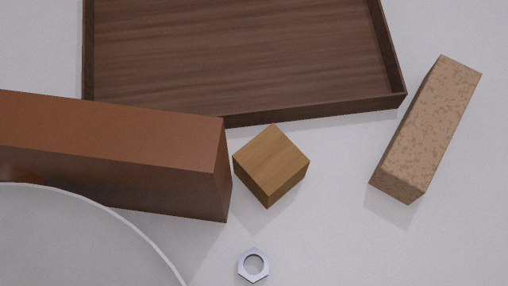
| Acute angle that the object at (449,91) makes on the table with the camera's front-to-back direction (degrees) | 31 |
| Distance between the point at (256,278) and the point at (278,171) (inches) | 3 |
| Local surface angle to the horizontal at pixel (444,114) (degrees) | 0 |
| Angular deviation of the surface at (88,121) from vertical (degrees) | 90 |
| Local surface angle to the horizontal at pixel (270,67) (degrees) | 0 |
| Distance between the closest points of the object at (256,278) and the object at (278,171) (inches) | 1 |
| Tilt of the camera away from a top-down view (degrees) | 22 |
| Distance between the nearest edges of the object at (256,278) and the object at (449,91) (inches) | 3 |
